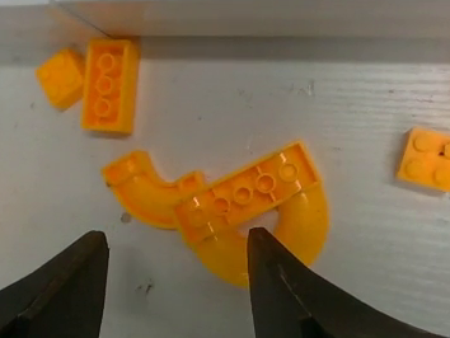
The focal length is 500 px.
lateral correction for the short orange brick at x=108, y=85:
Left
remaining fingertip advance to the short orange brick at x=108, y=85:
5.9 cm
